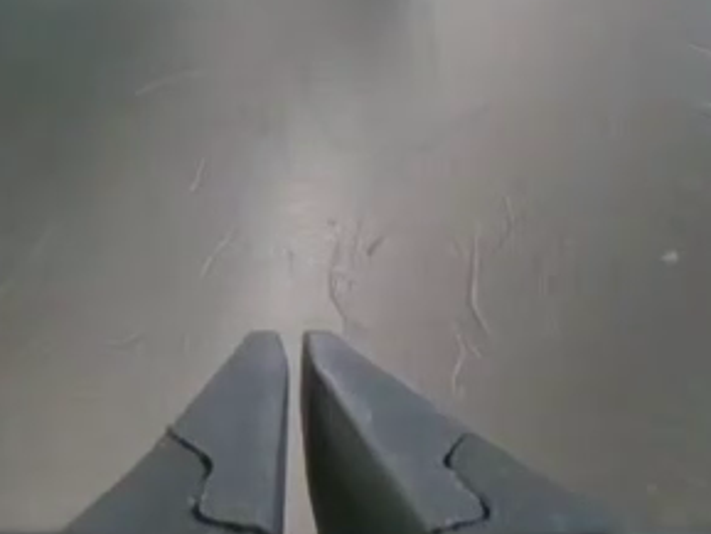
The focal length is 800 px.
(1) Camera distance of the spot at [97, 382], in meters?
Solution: Approx. 0.191 m.
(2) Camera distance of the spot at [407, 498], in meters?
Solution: Approx. 0.066 m.
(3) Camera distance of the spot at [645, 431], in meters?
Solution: Approx. 0.194 m.
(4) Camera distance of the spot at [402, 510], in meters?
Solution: Approx. 0.067 m.
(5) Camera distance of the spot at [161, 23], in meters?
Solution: Approx. 0.262 m.
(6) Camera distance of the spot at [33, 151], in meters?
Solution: Approx. 0.230 m.
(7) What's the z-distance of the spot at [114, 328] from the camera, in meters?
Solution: Approx. 0.200 m.
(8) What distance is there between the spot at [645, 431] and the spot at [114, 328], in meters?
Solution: Approx. 0.128 m.
